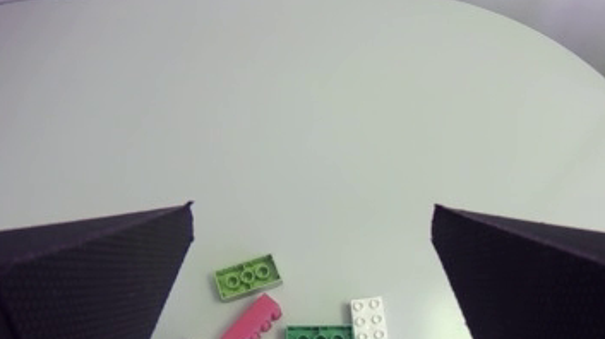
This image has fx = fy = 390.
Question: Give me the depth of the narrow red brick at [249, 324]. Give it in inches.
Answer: 13.7

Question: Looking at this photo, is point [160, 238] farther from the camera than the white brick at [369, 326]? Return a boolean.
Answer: False

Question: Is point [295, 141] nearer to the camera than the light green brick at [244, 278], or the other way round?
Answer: light green brick at [244, 278]

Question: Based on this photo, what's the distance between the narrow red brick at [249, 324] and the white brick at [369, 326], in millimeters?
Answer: 113

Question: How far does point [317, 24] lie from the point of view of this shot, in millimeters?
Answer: 596

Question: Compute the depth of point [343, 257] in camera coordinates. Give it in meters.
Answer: 0.409

